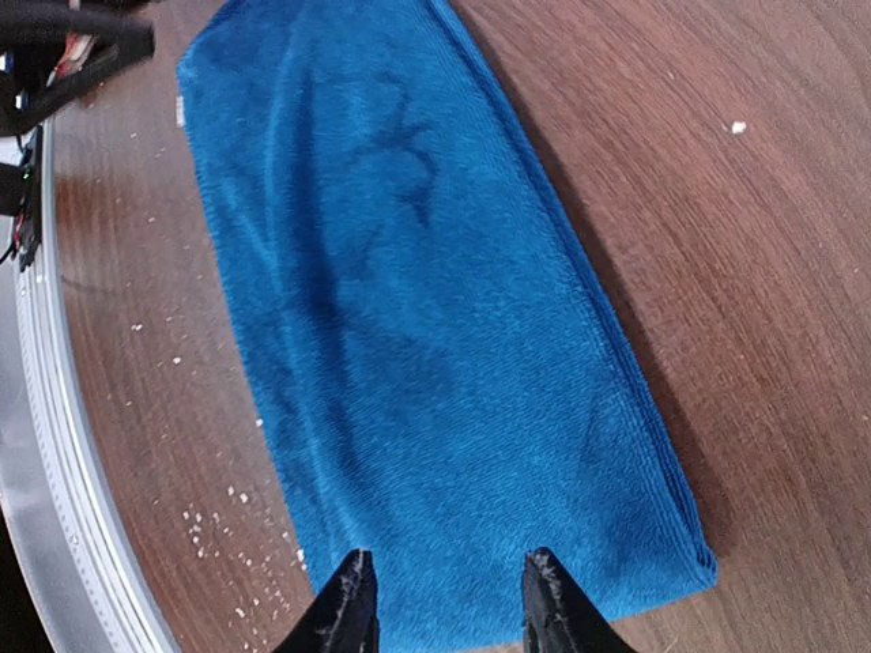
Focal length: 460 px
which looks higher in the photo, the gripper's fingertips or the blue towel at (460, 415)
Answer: The blue towel at (460, 415)
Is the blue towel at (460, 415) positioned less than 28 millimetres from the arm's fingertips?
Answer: Nope
